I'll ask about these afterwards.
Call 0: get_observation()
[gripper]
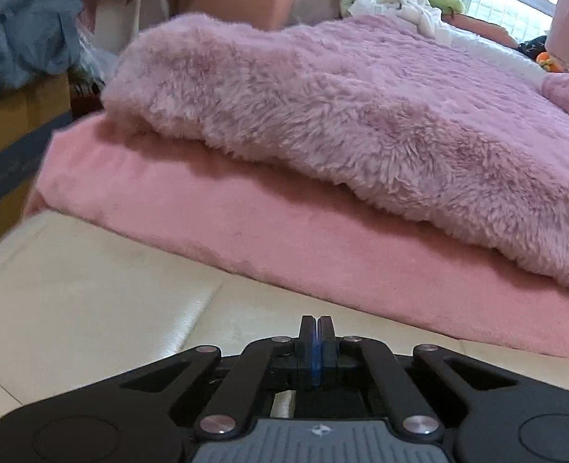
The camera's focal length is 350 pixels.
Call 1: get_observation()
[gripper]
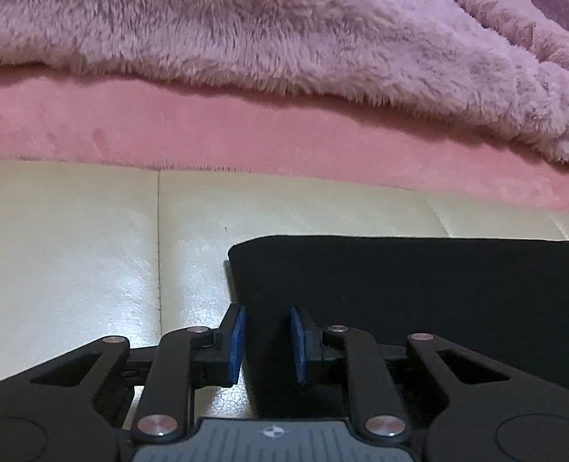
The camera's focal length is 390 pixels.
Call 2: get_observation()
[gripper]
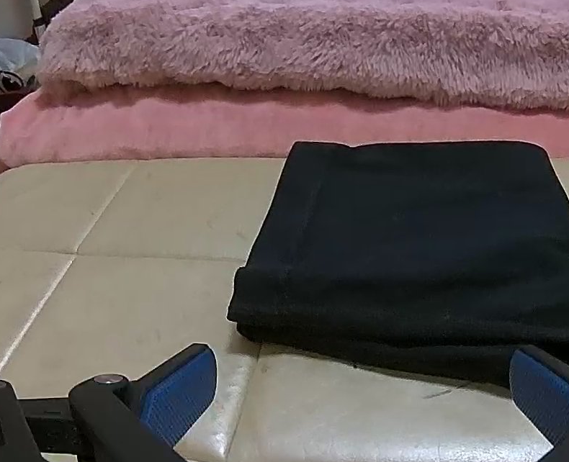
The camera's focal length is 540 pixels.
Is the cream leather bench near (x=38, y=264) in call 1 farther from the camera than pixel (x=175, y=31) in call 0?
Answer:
no
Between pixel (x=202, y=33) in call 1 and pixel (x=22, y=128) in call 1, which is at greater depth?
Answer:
pixel (x=202, y=33) in call 1
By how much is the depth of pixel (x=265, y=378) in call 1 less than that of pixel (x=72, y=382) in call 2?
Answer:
20.0 centimetres
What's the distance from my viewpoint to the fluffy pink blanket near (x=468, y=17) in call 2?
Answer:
50.9 centimetres
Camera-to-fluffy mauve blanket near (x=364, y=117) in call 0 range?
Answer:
23.5 centimetres
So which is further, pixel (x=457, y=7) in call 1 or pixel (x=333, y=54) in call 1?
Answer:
pixel (x=457, y=7) in call 1
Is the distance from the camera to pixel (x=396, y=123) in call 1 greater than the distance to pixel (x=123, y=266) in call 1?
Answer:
yes
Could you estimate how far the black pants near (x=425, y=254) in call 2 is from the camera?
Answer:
33.9 centimetres
